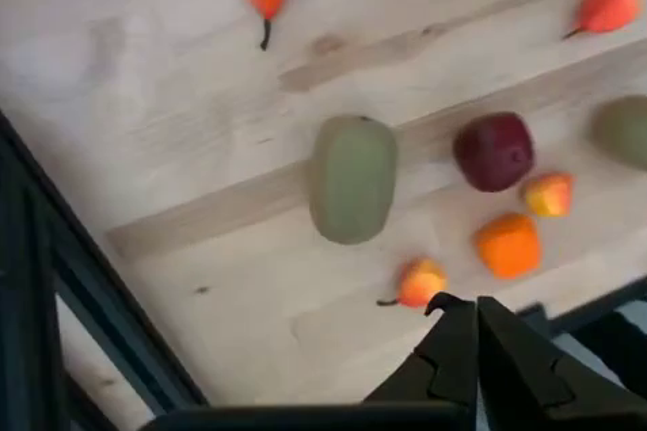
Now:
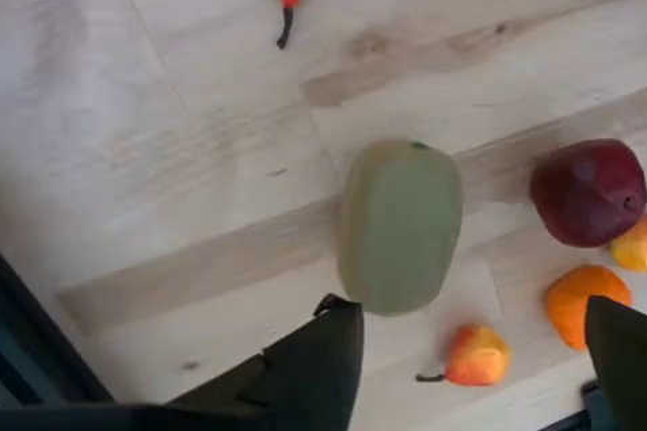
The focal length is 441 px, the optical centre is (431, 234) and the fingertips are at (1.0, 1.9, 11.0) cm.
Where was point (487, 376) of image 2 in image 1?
[427, 294]
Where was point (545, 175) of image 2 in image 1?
[461, 141]
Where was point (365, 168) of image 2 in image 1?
[326, 135]
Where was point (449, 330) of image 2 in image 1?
[400, 265]
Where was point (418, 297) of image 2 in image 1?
[366, 227]
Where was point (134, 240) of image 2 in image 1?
[161, 192]
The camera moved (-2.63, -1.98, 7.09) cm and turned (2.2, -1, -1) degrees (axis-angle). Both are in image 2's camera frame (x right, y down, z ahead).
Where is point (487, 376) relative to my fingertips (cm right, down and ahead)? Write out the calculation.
Match in image 1: (427, 294)
Lens distortion: small
With the camera's turn undone = (427, 294) rotated by (-2.2, 1, 1) degrees = (433, 311)
Shift in y = 311 - 376 = -65 px
Pixels from centre = 311 - 234 = 77 px
Depth = (focal length * move down - pixels from centre * move ahead) / shift = (441 * (-1.98) - 77 * 7.09) / (-65) = (-873.18 - 545.93) / (-65) = -1419.11 / (-65) = 21.8 cm
Right of the camera = (x - centre x) * depth / focal length = (487 - 431) * 21.8 / 441 = 2.8 cm
Down from the camera = (y - centre y) * depth / focal length = (376 - 234) * 21.8 / 441 = 7.0 cm
From the fingertips = (right, down, depth) - fingertips = (2.8, 7.0, 21.8) - (1.0, 1.9, 11.0) = (1.8, 5.1, 10.8) cm
Would the fingertips close on that exact spot? no
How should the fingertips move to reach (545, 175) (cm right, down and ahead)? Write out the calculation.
Match in image 1: (461, 141)
Lens distortion: small
With the camera's turn undone = (461, 141) rotated by (-2.2, 1, 1) degrees = (470, 159)
Shift in x = 470 - 545 = -75 px
Pixels from centre = 470 - 431 = 39 px
Depth = (focal length * move right - pixels from centre * move ahead) / shift = (441 * (-2.63) - 39 * 7.09) / (-75) = (-1159.83 - 276.51) / (-75) = -1436.34 / (-75) = 19.2 cm
Right of the camera = (x - centre x) * depth / focal length = (545 - 431) * 19.2 / 441 = 5.0 cm
Down from the camera = (y - centre y) * depth / focal length = (175 - 234) * 19.2 / 441 = -2.6 cm
From the fingertips = (right, down, depth) - fingertips = (5.0, -2.6, 19.2) - (1.0, 1.9, 11.0) = (4.0, -4.5, 8.2) cm
Would the fingertips close on that exact spot? no
